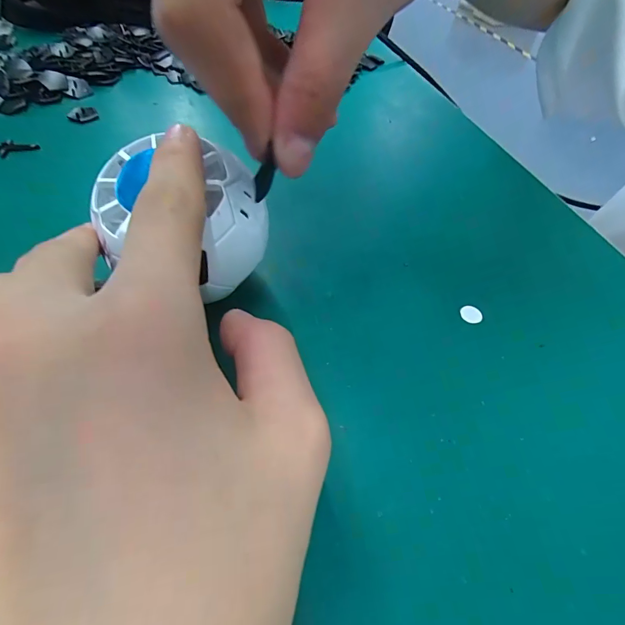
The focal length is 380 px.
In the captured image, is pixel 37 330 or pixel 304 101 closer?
pixel 37 330

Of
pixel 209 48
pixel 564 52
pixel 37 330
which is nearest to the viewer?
pixel 37 330

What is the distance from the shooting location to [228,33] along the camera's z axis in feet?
0.30

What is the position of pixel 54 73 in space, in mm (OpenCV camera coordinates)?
(-189, -175, 277)

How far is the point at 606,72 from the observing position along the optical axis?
24.6 cm

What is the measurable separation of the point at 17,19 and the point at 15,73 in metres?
0.14

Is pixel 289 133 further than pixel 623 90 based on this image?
No

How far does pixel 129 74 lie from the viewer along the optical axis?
1.015 ft

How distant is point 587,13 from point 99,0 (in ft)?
1.37

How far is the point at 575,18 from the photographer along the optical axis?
0.23m

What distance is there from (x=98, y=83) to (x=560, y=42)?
13.01 inches

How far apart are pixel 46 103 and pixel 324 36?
0.27m

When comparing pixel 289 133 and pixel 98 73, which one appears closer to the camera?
pixel 289 133

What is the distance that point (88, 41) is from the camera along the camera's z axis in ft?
1.07

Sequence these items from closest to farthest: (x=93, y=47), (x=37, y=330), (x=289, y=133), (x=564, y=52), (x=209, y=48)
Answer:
(x=37, y=330), (x=209, y=48), (x=289, y=133), (x=564, y=52), (x=93, y=47)

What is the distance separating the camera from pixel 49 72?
0.908 feet

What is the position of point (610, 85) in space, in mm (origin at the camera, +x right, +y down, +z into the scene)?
(196, -150, 250)

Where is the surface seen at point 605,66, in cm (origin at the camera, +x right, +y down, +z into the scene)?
(18.8, -15.8, 24.3)

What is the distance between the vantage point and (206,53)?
0.10 metres

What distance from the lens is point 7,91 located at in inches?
10.44

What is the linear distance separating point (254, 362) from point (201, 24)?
8.5 centimetres

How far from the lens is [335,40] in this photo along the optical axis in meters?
0.10

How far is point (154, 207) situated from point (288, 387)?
0.185 ft
